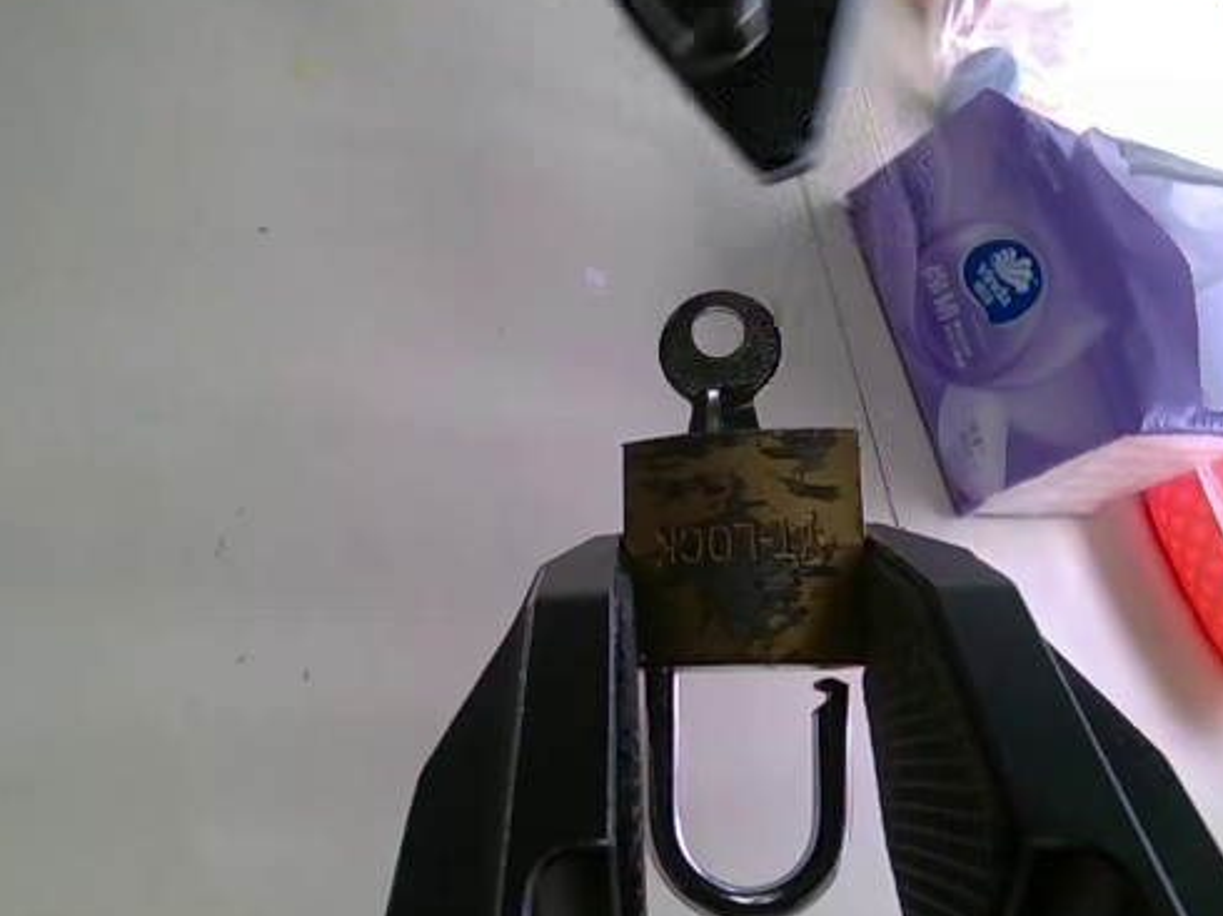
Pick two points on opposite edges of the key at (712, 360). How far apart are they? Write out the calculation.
Real span ≈ 1.3 cm
Edges: (660, 364), (779, 356)
Span in pixels = sqrt((779 - 660)^2 + (364 - 356)^2) = 119 px
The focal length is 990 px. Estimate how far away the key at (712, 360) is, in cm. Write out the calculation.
Depth = focal length * real span / span in pixels = 990 * 1.3 / 119 = 10.8 cm
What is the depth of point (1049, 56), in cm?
36.8
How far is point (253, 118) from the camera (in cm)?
19.8
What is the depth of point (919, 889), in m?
0.076
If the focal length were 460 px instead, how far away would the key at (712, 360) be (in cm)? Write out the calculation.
Depth = focal length * real span / span in pixels = 460 * 1.3 / 119 = 5.0 cm
